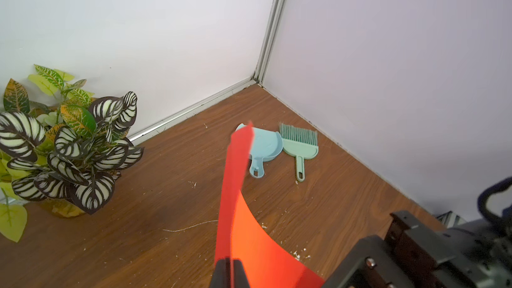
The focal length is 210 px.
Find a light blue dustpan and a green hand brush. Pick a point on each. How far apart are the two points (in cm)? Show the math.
Light blue dustpan: at (266, 148), depth ≈ 61.3 cm
Green hand brush: at (300, 139), depth ≈ 66.1 cm
Gap across the image ≈ 11.6 cm
Depth gap = 66.1 − 61.3 = 4.8 cm
Distance = √(gap across the image² + depth gap²) = √(11.6² + 4.8²) = 12.6 cm
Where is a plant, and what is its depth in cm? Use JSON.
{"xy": [55, 152], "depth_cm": 27.0}
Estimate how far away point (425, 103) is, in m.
0.508
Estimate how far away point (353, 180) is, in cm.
60.7
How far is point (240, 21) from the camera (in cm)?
62.0
